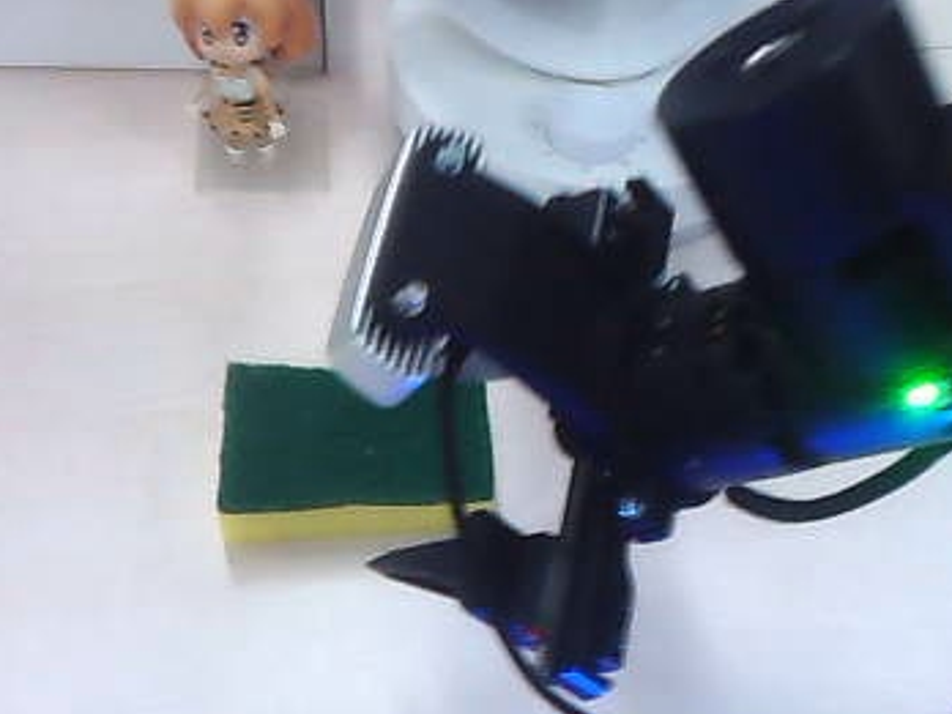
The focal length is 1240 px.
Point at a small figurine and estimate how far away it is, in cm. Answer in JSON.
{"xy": [242, 15], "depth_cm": 53.8}
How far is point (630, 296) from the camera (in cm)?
36.5
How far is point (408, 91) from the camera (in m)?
0.582
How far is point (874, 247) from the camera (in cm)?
28.2
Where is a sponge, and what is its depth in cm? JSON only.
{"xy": [321, 460], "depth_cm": 47.6}
